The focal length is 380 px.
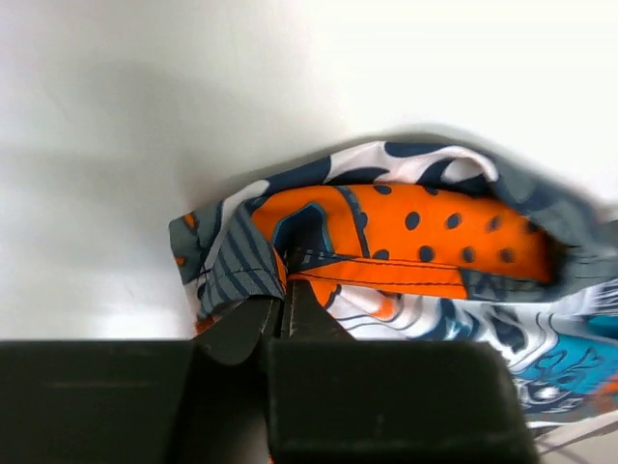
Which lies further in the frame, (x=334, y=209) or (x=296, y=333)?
(x=334, y=209)

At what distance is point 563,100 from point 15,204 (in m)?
0.194

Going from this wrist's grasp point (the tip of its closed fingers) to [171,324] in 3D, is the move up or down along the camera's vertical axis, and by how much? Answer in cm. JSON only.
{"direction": "down", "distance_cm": 2.8}

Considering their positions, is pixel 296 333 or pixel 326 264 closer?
pixel 296 333

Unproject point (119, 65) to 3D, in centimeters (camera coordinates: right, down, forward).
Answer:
(-4.8, -4.5, 9.9)

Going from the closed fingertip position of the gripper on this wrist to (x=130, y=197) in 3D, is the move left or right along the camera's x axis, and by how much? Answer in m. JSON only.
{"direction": "left", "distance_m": 0.054}

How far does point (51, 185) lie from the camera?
0.392 ft

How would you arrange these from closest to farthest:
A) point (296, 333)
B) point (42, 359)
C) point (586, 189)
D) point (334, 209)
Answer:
point (42, 359)
point (296, 333)
point (334, 209)
point (586, 189)

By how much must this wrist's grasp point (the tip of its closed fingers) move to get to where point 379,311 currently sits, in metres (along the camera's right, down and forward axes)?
(0.039, 0.017, 0.017)

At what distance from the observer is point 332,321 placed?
0.304 ft

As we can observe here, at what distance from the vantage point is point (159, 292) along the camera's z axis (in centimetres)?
16.8

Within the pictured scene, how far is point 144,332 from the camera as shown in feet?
0.618

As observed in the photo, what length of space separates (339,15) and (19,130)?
0.095m

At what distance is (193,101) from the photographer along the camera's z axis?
0.110 metres

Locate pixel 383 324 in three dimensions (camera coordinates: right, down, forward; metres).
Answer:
(0.037, 0.040, 0.170)

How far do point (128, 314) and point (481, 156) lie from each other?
16.8 cm

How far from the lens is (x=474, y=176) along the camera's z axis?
0.517 ft

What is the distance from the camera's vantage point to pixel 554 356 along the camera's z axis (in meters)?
0.213

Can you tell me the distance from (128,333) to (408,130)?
159 mm

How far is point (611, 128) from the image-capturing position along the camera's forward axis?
0.152 m

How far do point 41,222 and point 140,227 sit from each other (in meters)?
0.032

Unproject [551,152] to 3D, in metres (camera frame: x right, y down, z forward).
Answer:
(0.104, -0.034, 0.155)

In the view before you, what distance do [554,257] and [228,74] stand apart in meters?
0.174

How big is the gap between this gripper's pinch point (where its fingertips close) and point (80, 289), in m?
0.088

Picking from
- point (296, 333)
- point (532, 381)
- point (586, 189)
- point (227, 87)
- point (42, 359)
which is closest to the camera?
point (42, 359)

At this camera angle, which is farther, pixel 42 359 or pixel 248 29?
pixel 248 29

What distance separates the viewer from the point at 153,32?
0.311 ft
